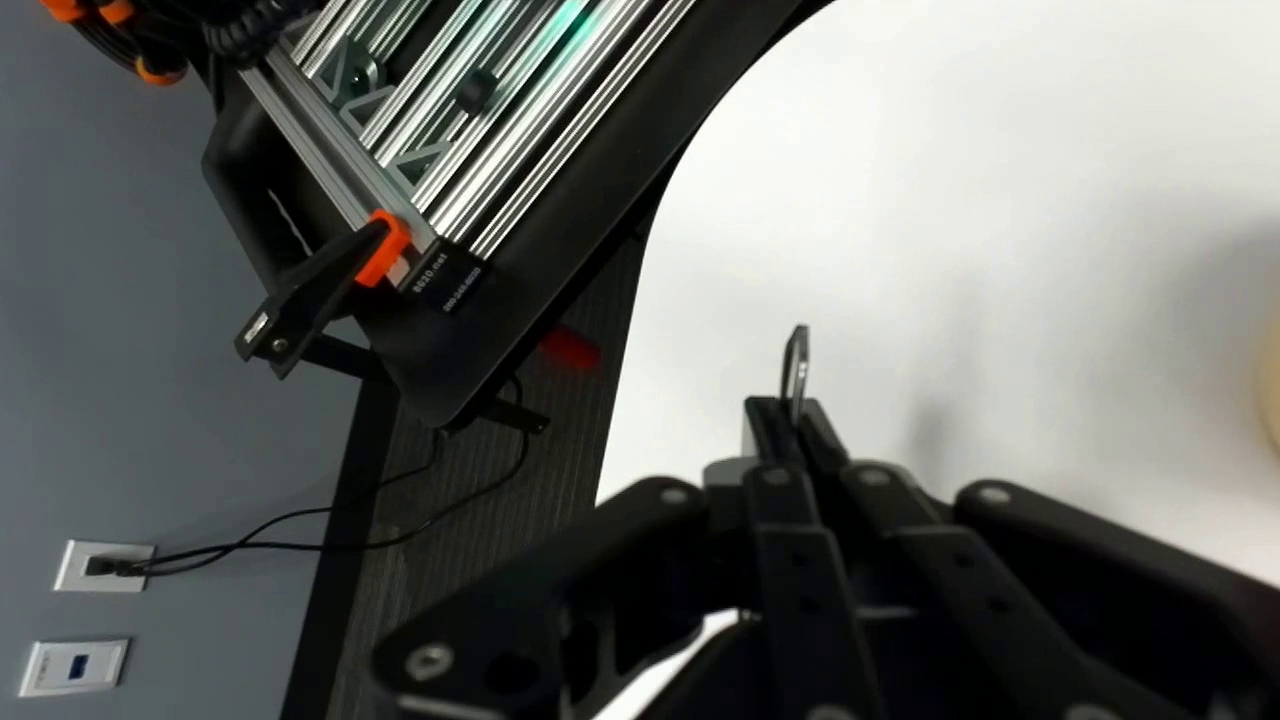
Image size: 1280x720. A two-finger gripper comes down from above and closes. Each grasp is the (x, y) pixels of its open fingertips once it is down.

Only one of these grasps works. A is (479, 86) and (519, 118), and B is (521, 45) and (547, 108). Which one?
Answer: A

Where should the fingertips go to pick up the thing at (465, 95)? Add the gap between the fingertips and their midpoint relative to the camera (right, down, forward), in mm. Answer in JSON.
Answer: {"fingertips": [[467, 140], [524, 73]], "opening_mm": 44, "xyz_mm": [-76, -130, 373]}

